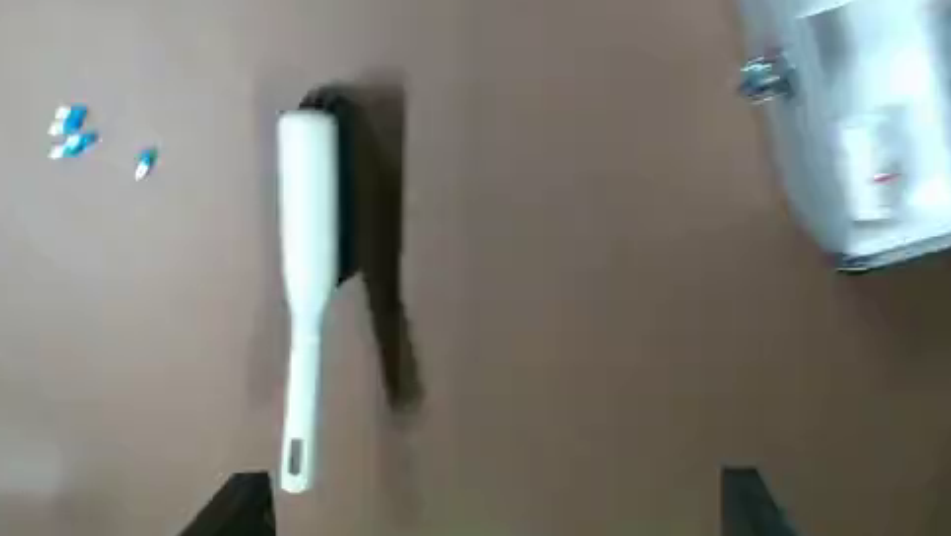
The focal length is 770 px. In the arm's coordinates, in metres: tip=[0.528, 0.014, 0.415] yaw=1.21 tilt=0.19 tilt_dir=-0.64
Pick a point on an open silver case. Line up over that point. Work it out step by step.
Open silver case: at (938, 109)
Spot straight below the gripper: (564, 119)
Gap right in the image ~ 0.220 m
Gap up in the image ~ 0.022 m
Image right, in the arm's axes = (cos(yaw), sin(yaw)) = (cos(1.21), sin(1.21)) = (0.353, 0.936)
Image up, in the arm's axes = (-sin(yaw), cos(yaw)) = (-0.936, 0.353)
Move = gap right * image right + gap up * image up = 0.220 * (0.353, 0.936) + 0.022 * (-0.936, 0.353) = (0.057, 0.214) m
New position = tip + move = (0.528, 0.014) + (0.057, 0.214) = (0.585, 0.228) m
Length of the move = sqrt(0.057**2 + 0.214**2) = 0.221 m
Lined up to begin with (within 0.02 m)? 0.221 >= 0.02, so no
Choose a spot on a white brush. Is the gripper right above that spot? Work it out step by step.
White brush: at (304, 284)
Spot straight below the gripper: (564, 119)
Gap right in the image ~ -0.185 m
Gap up in the image ~ -0.113 m
Image right, in the arm's axes = (cos(yaw), sin(yaw)) = (cos(1.21), sin(1.21)) = (0.353, 0.936)
Image up, in the arm's axes = (-sin(yaw), cos(yaw)) = (-0.936, 0.353)
Move = gap right * image right + gap up * image up = -0.185 * (0.353, 0.936) + (-0.113) * (-0.936, 0.353) = (0.040, -0.213) m
New position = tip + move = (0.528, 0.014) + (0.040, -0.213) = (0.568, -0.199) m
Length of the move = sqrt(0.040**2 + (-0.213)**2) = 0.217 m
Lined up (within 0.02 m)? 0.217 >= 0.02, so no
